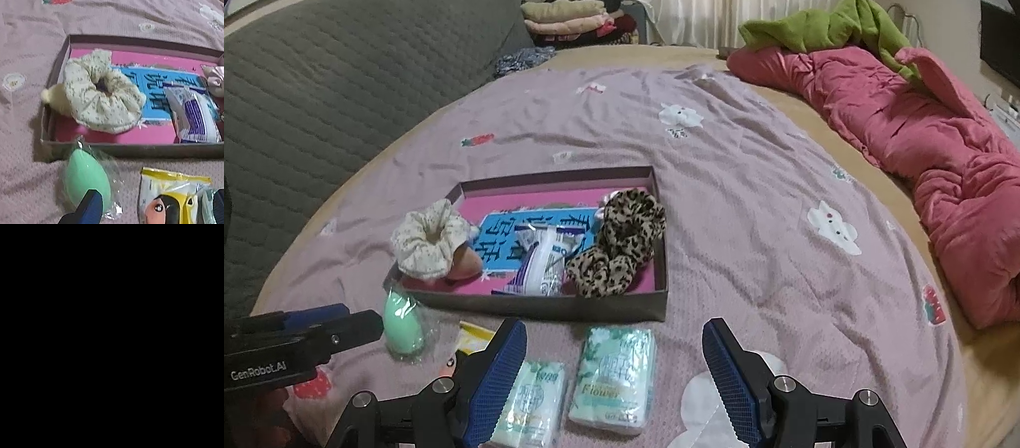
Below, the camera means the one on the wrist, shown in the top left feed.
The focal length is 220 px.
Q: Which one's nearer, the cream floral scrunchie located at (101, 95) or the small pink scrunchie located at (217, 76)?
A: The nearer one is the cream floral scrunchie.
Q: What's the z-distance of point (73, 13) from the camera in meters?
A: Roughly 0.455 m.
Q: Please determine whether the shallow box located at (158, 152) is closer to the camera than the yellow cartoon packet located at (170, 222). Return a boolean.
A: false
